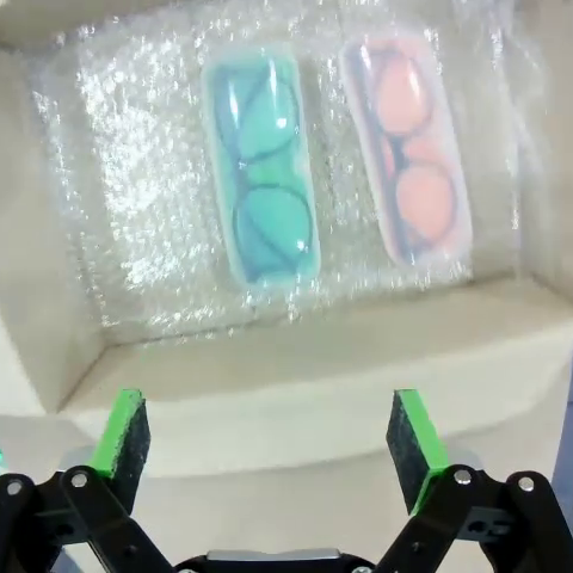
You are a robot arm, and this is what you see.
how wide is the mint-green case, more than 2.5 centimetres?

yes

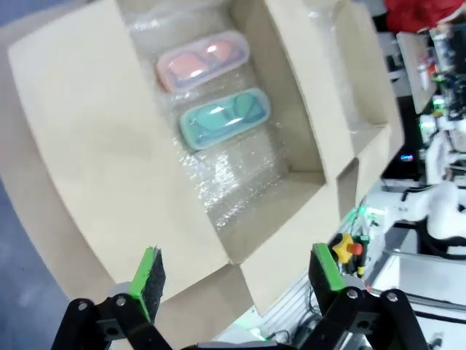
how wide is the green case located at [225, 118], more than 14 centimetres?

no

